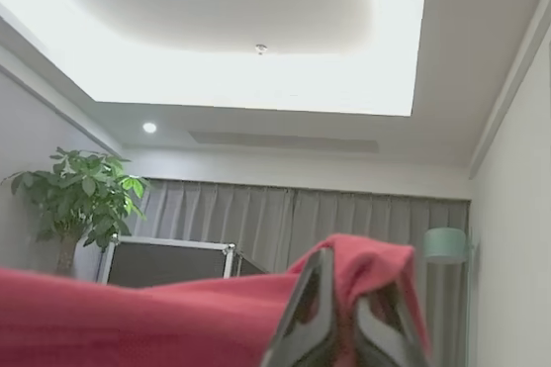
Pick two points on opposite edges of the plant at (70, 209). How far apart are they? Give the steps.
Real size ~ 69.9 cm
Edge pixels: (39, 228), (130, 175)
Apparent size = sqrt((130 - 39)**2 + (228 - 175)**2) = 105 px
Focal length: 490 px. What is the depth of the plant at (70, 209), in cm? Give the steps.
Distance from the camera = focal length * real size / apparent size = 490 * 69.9 / 105 = 326.2 cm
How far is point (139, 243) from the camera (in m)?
2.739
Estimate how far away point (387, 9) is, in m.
2.461
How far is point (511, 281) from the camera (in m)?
2.365
